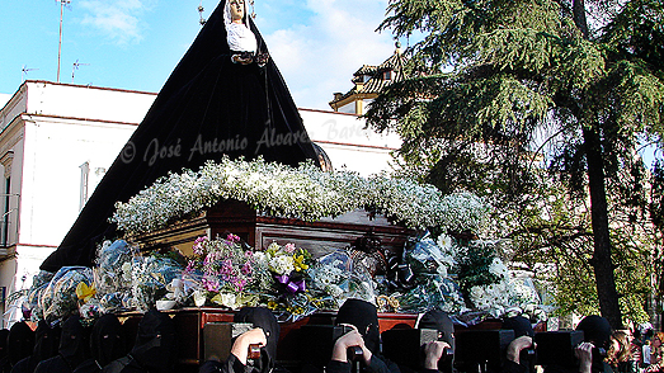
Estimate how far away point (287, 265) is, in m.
5.020
